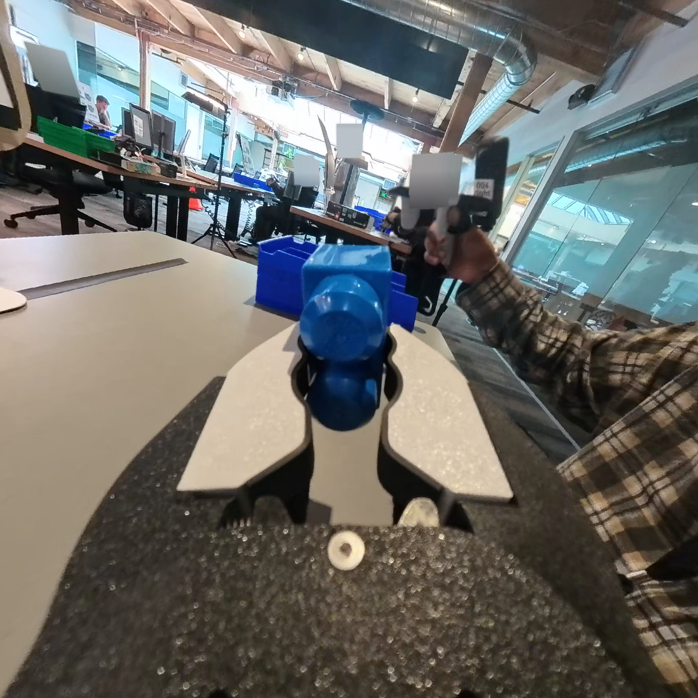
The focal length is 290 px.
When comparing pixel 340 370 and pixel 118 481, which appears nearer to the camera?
pixel 118 481

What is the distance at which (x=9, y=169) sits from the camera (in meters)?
2.094

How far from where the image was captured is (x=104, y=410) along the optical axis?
232 mm

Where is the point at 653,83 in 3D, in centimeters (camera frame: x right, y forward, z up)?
(245.1, 236.0, 214.0)

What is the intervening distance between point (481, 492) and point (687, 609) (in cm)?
32.7

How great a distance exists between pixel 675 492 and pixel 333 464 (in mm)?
305

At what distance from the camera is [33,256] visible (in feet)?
1.361

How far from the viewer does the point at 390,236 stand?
1.949 metres

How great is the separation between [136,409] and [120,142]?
334.5 centimetres

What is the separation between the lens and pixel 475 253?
0.444 metres

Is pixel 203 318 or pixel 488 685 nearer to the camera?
pixel 488 685

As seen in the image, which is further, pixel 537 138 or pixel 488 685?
pixel 537 138

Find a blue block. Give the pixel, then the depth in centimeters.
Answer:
(345, 302), 9.0 centimeters

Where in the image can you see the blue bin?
(277, 273)

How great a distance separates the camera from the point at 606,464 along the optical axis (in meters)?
0.323

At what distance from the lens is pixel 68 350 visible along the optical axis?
276mm

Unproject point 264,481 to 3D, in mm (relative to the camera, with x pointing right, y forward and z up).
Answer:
(-19, 64, -29)

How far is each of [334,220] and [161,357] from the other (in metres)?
1.619

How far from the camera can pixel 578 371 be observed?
1.428ft
